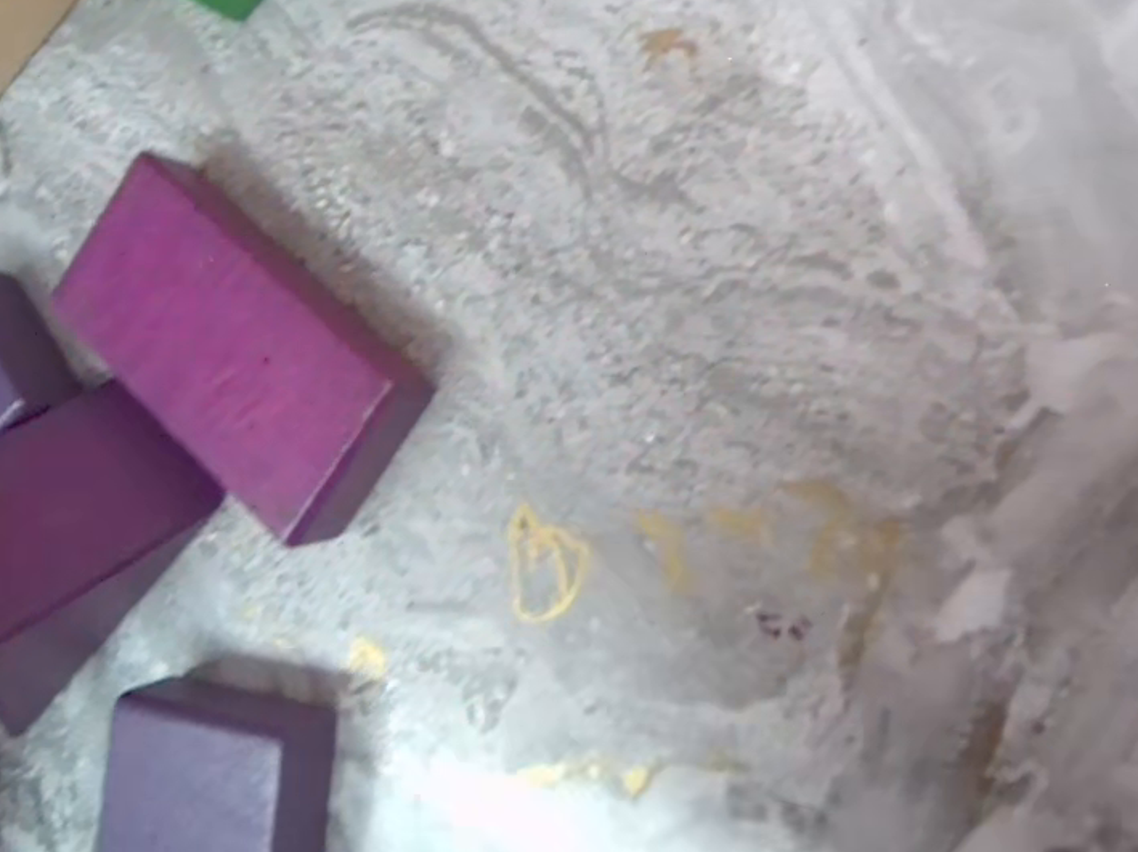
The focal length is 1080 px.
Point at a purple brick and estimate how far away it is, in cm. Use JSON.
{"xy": [259, 369], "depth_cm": 16.4}
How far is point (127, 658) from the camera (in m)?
0.18
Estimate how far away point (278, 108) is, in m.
0.18
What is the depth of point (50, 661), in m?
0.17
